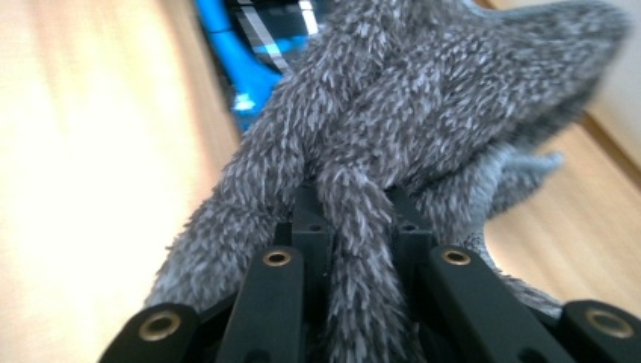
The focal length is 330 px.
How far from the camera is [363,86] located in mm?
95

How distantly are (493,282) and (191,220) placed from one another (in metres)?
0.08

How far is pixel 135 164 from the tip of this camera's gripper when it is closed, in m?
0.07

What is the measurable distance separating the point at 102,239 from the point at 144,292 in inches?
0.96

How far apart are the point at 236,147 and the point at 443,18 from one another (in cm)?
8.3

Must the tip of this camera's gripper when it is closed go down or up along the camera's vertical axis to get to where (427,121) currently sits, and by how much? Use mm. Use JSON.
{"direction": "up", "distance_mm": 23}

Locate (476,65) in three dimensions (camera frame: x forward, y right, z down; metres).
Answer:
(0.094, 0.045, -0.033)

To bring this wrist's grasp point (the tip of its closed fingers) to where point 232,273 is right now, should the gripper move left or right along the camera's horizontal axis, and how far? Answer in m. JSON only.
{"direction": "left", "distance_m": 0.031}

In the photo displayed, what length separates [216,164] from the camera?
0.12 m

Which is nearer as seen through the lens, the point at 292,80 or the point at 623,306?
the point at 292,80

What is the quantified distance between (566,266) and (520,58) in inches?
3.31

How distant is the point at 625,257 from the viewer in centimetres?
13.2

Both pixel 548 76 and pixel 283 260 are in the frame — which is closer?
pixel 283 260

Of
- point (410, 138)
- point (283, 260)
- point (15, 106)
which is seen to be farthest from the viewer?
point (15, 106)

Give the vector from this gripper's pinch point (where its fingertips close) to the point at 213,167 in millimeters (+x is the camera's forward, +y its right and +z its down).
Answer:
(7, -47, -12)

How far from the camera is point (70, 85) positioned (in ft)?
0.41

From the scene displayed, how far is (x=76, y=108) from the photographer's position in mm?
121

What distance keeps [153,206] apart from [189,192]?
0.040ft

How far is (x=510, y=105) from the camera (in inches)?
3.58

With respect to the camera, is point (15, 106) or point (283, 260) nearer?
point (283, 260)

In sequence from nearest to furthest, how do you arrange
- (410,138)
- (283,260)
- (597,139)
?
1. (283,260)
2. (410,138)
3. (597,139)

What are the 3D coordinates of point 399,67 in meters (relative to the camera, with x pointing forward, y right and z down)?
(0.095, 0.023, -0.033)

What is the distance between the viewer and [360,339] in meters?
0.06

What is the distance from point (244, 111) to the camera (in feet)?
0.39

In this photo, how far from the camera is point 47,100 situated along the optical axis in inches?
4.73

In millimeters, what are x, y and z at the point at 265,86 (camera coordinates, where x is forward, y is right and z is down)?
(116, -19, -33)

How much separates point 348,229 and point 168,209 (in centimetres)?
6.8
